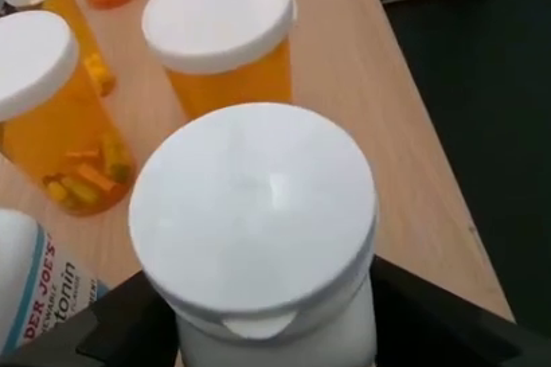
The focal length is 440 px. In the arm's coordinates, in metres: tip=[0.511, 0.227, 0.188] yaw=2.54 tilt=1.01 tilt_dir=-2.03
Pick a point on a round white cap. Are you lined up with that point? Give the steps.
Round white cap: pixel (254, 198)
Going straight down, the gripper lands at: (269, 279)
Gap right in the picture ~ 0.004 m
Gap up in the picture ~ -0.008 m, ignoring height (the point only appears above the landing spot because of the viewpoint)
Picture right, in the arm's axes = (cos(yaw), sin(yaw)) = (cos(2.54), sin(2.54)) = (-0.824, 0.566)
Picture up, in the arm's axes = (-sin(yaw), cos(yaw)) = (-0.566, -0.824)
Move = gap right * picture right + gap up * picture up = 0.004 * (-0.824, 0.566) + (-0.008) * (-0.566, -0.824) = (0.001, 0.009) m
Goal = tip + move = (0.511, 0.227) + (0.001, 0.009) = (0.512, 0.236) m
Length of the move = sqrt(0.001**2 + 0.009**2) = 0.009 m
Lined up (within 0.02 m)? 0.009 < 0.02, so yes
